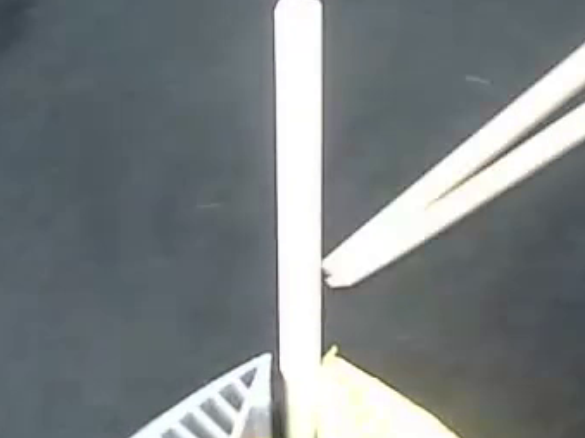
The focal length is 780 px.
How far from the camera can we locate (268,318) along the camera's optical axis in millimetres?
245

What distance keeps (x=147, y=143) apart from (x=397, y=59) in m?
0.09

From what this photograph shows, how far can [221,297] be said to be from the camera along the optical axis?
9.72 inches

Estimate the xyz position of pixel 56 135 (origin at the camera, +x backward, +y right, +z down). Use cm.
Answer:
(-26.5, -7.8, -2.8)

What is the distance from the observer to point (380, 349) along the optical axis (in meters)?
0.24

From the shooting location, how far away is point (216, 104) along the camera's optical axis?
0.27 metres

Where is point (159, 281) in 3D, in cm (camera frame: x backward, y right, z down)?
(-25.0, -4.2, 2.0)

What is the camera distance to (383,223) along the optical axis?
251 mm

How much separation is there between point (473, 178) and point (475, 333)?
5.1cm

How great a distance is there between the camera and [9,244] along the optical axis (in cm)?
25.6

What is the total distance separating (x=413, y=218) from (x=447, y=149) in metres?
0.03

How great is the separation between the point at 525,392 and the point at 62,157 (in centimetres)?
16.6

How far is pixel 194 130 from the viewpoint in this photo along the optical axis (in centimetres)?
26.3

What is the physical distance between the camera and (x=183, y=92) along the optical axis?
267 mm

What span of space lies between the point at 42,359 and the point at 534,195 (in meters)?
0.16

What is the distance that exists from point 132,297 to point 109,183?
1.53 inches

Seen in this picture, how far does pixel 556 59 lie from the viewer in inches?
10.34

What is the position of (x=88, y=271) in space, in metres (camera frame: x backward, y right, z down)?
(-0.252, -0.065, 0.017)
